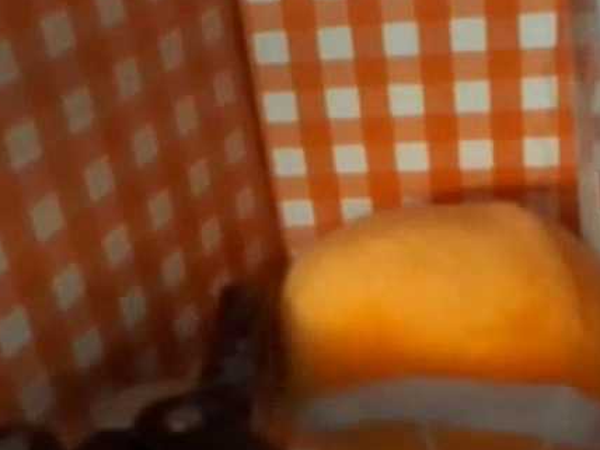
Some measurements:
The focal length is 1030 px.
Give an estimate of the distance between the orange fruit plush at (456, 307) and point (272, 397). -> Approximately 0.034 m
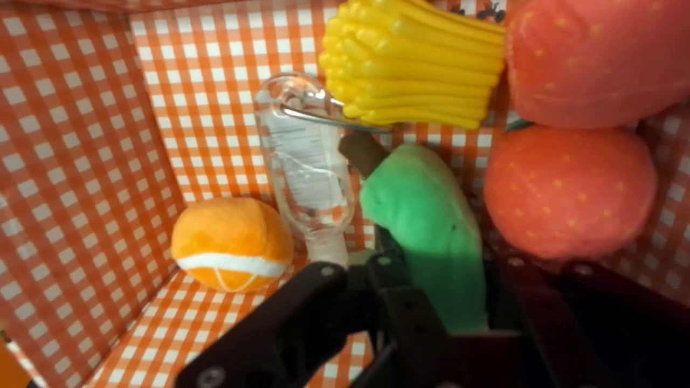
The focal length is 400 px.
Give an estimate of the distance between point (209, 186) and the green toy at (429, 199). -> Approximately 0.126 m
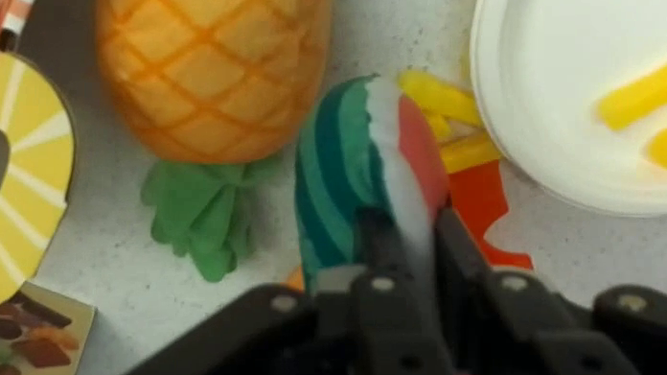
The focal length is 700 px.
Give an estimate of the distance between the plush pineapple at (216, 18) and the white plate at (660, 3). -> Approximately 0.183 m
